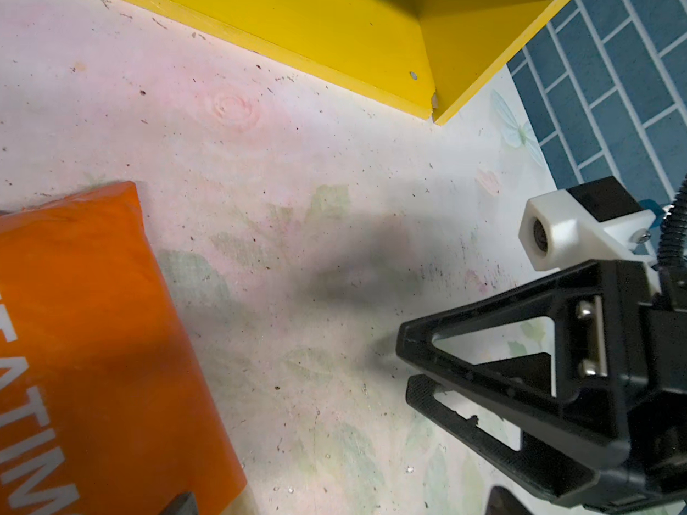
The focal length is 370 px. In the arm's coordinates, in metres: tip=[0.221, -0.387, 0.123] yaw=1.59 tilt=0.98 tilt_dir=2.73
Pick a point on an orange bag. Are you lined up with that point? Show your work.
Orange bag: at (22, 417)
Where the gripper would land, going straight down: (230, 486)
Error right in the picture ≈ -0.077 m
Error up in the picture ≈ 0.023 m
Picture right, in the arm's axes = (cos(yaw), sin(yaw)) = (cos(1.59), sin(1.59)) = (-0.019, 1.000)
Picture up, in the arm's axes = (-sin(yaw), cos(yaw)) = (-1.000, -0.019)
Move = error right × picture right + error up × picture up = -0.077 × (-0.019, 1.000) + 0.023 × (-1.000, -0.019) = (-0.022, -0.077) m
Goal = tip + move = (0.221, -0.387) + (-0.022, -0.077) = (0.199, -0.464) m
Distance to move = √((-0.022)² + (-0.077)²) = 0.080 m
Lined up (within 0.02 m)? 0.080 ≥ 0.02, so no
